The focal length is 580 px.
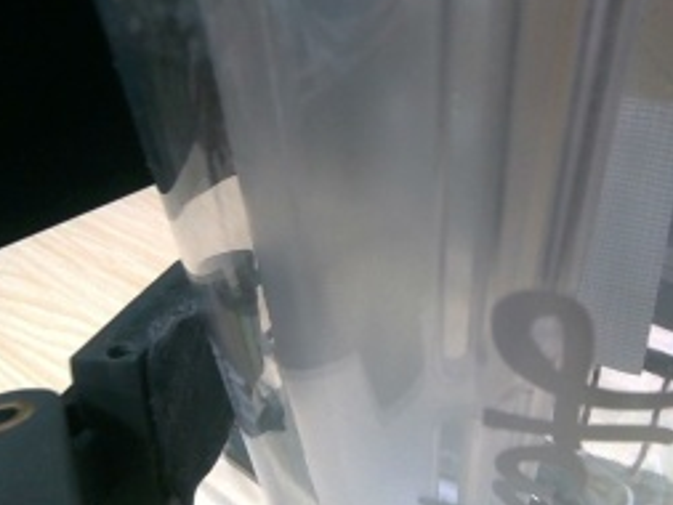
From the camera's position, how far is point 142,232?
51.6cm

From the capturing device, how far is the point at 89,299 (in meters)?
0.441

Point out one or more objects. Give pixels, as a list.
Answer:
- tumbler wall (453, 235)

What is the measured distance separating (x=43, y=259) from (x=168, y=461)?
18.43 inches

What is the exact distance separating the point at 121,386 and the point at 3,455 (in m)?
0.012

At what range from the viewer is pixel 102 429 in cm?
7.1

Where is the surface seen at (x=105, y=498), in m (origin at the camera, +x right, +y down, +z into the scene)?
(-0.027, 0.029, 0.073)

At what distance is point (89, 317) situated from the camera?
0.423 meters

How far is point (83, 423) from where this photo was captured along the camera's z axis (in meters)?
0.071

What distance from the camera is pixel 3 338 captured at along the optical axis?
1.348 ft

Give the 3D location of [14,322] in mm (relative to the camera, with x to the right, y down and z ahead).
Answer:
(-216, 47, 425)

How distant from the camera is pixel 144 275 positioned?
46.1 centimetres

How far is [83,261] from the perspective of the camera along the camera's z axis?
485mm
